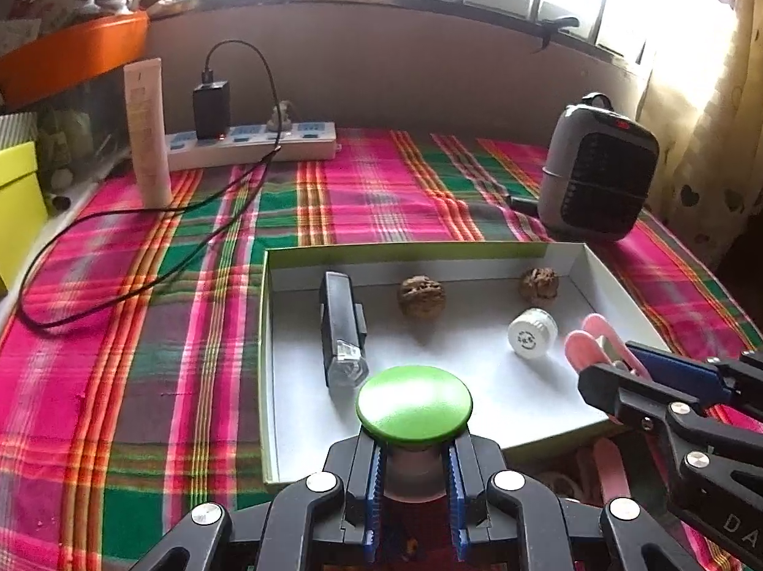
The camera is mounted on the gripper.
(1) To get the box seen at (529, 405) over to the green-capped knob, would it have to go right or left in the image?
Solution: left
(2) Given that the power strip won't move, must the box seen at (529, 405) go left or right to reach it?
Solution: left
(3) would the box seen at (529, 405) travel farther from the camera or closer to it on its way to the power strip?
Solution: farther
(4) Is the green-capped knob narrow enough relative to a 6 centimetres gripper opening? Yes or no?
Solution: yes
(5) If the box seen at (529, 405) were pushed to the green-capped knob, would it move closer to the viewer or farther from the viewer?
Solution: closer
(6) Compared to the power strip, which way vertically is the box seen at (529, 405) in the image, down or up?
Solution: down
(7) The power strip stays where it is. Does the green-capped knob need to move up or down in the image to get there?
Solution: up
